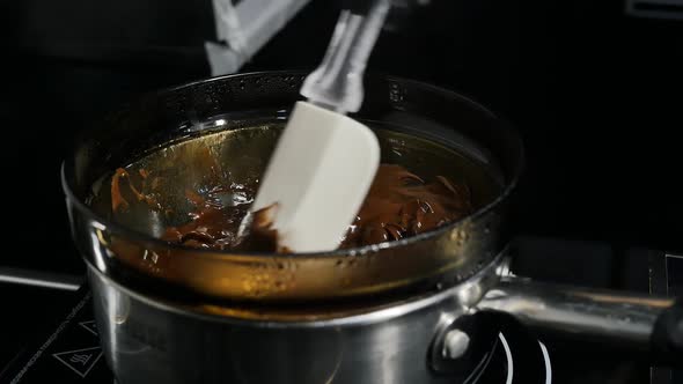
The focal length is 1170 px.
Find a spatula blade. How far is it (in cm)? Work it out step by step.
Location: (317, 177)
Edges: (294, 251), (338, 113)
Size in pixels = sqrt((338 - 294)**2 + (251 - 113)**2) = 145 px
Actual size ~ 7.0 cm
Depth = focal length * actual size / size in pixels = 1170 * 7.0 / 145 = 56.5 cm
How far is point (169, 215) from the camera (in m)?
0.656
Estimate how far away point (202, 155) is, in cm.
65.6
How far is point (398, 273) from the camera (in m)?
0.499
